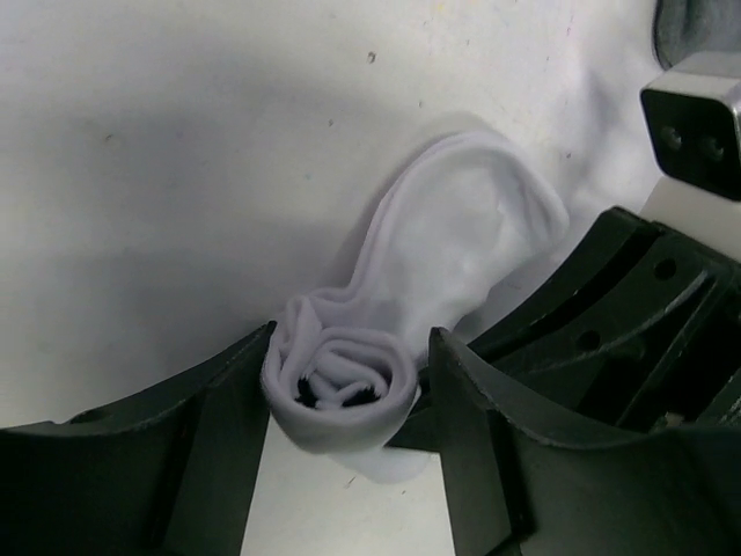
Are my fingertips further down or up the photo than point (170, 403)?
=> up
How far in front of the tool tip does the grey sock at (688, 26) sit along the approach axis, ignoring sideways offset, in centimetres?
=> 14.6
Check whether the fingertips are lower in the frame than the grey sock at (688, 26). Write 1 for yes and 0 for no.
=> 1
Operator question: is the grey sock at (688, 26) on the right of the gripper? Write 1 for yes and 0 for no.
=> 1
